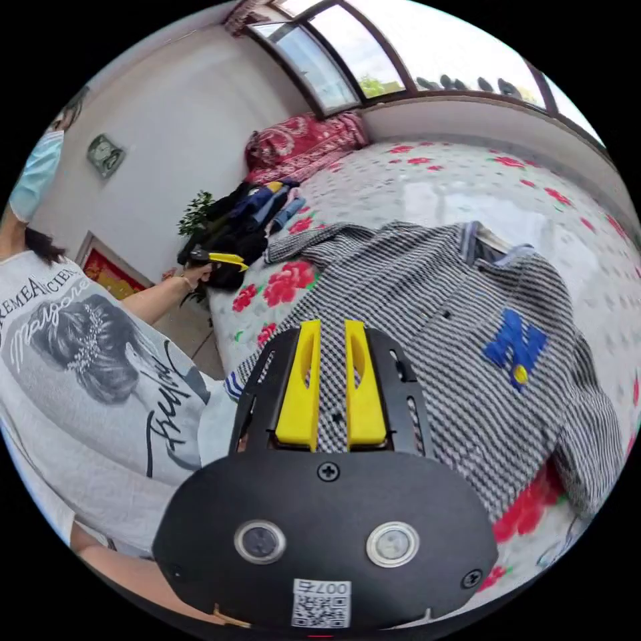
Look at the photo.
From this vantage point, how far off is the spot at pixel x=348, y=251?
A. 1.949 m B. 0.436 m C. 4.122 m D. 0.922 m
B
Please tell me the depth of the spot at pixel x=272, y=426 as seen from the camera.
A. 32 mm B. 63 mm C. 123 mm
B
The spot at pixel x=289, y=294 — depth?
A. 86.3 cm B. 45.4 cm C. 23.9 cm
B
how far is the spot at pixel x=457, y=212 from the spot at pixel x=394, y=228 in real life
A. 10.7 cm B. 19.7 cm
B
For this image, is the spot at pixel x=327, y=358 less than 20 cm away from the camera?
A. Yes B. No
B
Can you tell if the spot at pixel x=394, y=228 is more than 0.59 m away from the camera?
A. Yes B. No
B
